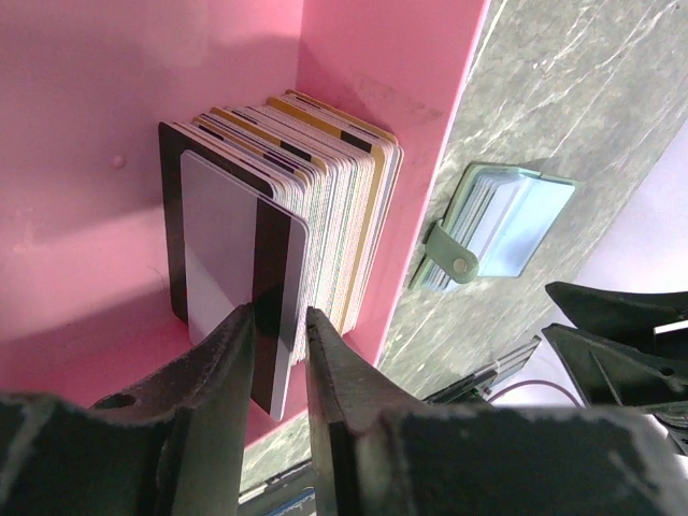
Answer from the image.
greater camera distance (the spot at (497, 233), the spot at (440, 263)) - The spot at (497, 233).
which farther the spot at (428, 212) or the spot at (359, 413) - The spot at (428, 212).
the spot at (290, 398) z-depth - 17.9 cm.
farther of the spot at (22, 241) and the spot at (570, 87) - The spot at (570, 87).
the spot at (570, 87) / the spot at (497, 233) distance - 12.0 cm.
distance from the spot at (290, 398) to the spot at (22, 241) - 10.8 cm.
